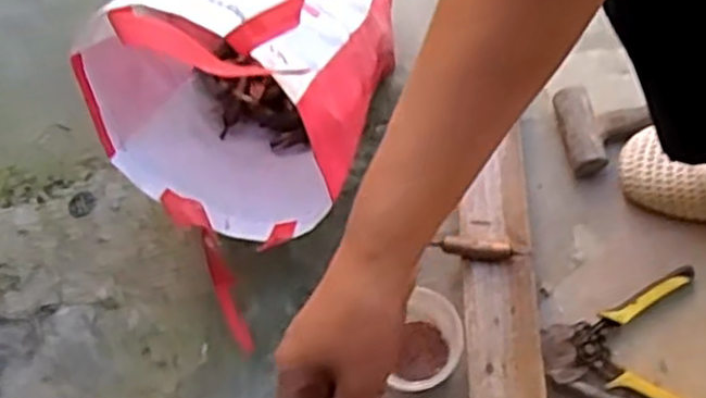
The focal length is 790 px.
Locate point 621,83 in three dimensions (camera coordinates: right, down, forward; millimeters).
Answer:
(313, -135, 898)

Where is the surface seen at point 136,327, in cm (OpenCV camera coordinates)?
(-22.5, 13.5, 85.1)

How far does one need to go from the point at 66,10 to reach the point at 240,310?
0.492m

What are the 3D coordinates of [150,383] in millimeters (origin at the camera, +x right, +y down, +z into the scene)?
(-208, 190, 841)

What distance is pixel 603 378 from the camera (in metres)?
0.763

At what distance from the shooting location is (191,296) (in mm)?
857

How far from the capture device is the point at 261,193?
31.70 inches

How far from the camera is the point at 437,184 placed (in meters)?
0.410

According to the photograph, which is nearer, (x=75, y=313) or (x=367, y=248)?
(x=367, y=248)

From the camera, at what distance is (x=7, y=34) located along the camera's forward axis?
1047mm

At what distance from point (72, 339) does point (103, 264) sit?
0.277ft

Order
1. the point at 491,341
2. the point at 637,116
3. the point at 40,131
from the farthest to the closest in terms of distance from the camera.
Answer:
1. the point at 40,131
2. the point at 637,116
3. the point at 491,341

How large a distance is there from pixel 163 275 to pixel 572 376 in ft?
1.442

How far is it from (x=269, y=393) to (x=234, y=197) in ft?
0.661

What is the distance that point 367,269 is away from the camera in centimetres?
40.5

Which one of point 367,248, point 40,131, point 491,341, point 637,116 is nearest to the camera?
point 367,248

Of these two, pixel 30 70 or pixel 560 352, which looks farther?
pixel 30 70

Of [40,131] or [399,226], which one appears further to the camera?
[40,131]

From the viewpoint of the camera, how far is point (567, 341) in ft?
2.571

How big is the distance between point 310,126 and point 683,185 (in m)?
0.389

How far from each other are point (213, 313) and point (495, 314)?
29.9 centimetres

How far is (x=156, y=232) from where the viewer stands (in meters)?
0.885

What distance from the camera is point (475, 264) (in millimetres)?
769
